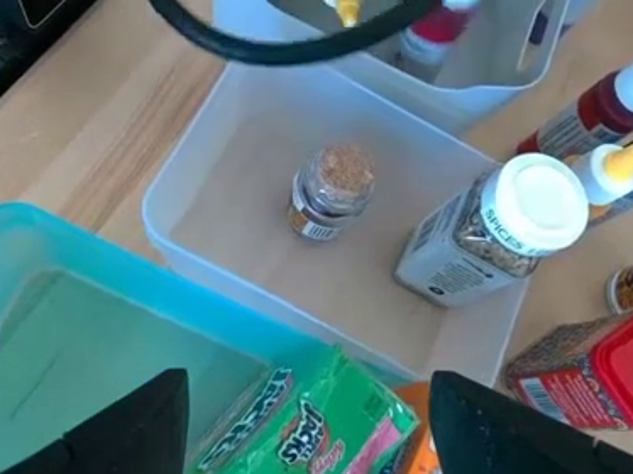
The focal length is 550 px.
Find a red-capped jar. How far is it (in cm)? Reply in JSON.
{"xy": [616, 371], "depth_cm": 25.5}
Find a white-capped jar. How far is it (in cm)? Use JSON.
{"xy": [515, 217], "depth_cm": 23.2}
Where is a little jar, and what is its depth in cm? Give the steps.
Position in the image: (335, 178)
Endpoints: (305, 165), (356, 216)
Size in pixels = √((356 − 305)² + (216 − 165)²) = 72 px
Actual size ≈ 3.8 cm
Depth = focal length × actual size ÷ size in pixels = 550 × 3.8 ÷ 72 = 29.0 cm
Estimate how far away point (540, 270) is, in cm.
35.6
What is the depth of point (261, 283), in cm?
31.8
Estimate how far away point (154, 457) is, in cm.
8.1
